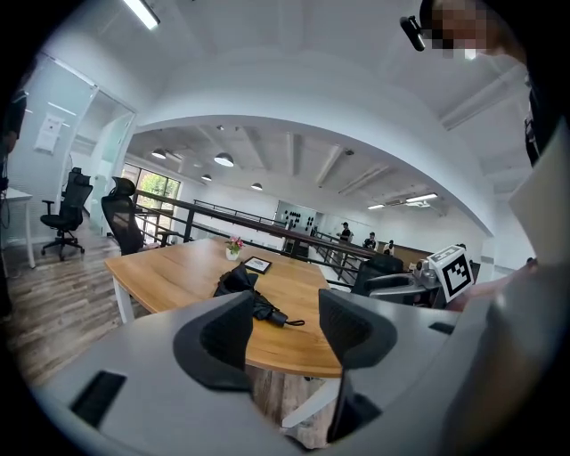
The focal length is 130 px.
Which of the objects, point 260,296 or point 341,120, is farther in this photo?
point 341,120

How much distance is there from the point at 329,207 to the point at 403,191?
9.604 ft

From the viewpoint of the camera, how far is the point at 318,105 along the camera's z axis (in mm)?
1228

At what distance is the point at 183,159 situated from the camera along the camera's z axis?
14.093 ft

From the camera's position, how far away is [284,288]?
0.635m

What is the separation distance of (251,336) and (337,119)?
1.891m

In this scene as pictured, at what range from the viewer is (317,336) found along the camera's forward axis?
13.89 inches

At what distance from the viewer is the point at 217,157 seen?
9.393 ft

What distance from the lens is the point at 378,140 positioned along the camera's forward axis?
3.966ft

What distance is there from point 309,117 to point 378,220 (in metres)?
5.690

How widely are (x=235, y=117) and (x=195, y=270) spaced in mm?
1728

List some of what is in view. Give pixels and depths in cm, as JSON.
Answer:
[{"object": "umbrella", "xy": [249, 285], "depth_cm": 43.0}]

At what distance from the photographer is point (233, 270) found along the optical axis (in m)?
0.390

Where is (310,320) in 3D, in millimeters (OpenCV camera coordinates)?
(92, 346, 431)

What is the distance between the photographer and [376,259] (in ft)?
3.863

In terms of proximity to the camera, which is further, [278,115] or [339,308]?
[278,115]

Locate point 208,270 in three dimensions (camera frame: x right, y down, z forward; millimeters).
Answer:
(-363, 210, 574)

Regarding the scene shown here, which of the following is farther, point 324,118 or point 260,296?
point 324,118
